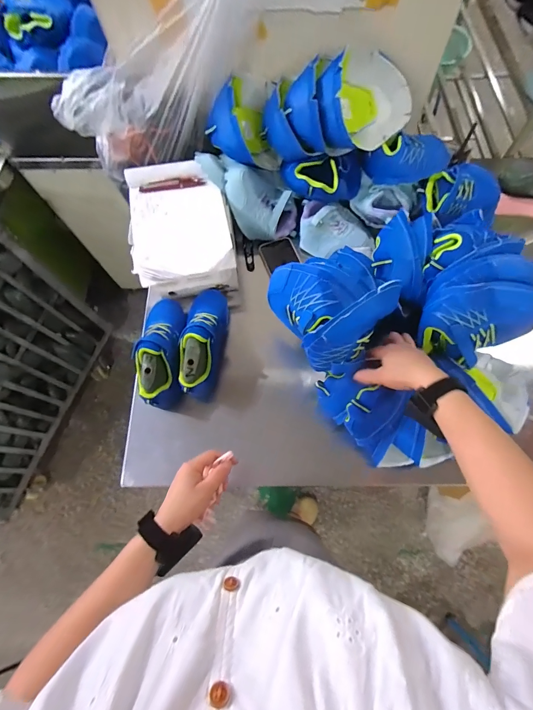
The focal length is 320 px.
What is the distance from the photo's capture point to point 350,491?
1237 mm

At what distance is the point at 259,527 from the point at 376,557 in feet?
2.688

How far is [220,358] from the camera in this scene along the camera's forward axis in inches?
26.92

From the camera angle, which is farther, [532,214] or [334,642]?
[532,214]

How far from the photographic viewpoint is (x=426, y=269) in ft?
1.859

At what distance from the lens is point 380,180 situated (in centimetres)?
69.7

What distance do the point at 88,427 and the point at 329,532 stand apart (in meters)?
1.151

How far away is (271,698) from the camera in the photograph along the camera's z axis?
0.182 m

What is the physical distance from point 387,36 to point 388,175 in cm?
26.8

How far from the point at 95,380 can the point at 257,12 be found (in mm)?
1346

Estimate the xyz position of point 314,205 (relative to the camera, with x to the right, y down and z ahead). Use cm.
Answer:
(10.9, -33.3, 74.0)

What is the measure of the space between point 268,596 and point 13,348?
3.738ft

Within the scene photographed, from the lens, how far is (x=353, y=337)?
457 mm

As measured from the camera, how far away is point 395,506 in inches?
47.99

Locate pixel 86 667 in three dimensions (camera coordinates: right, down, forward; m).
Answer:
(-0.121, 0.213, 0.211)

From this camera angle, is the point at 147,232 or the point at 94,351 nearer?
the point at 147,232

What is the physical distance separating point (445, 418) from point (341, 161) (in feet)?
1.892

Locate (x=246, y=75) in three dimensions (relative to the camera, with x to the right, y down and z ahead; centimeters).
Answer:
(-3.7, -56.4, 69.1)

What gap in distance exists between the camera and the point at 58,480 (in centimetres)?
142.8

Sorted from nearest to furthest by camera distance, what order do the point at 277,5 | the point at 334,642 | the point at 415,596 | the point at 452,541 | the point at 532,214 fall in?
the point at 334,642, the point at 277,5, the point at 532,214, the point at 452,541, the point at 415,596

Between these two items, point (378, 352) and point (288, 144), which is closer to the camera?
point (378, 352)

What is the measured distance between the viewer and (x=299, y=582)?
24.9 cm

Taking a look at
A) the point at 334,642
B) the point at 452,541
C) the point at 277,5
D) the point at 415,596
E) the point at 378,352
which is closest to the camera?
the point at 334,642
